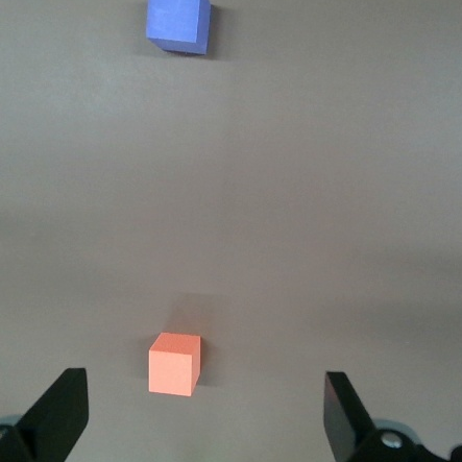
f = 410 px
From where this photo was taken, how far away is the purple block seen at (177, 17)? Measure in centimeters. Answer: 45.0
From where this photo was taken, how far away is the orange block seen at (175, 364)? Measure in centimeters. Answer: 54.6
Before I pick it up, is the orange block seen at (175, 364) wider than 4cm? Answer: yes
Kindly provide the distance between the purple block seen at (177, 17) and the orange block seen at (175, 364). Measure in centimeters. Answer: 43.2
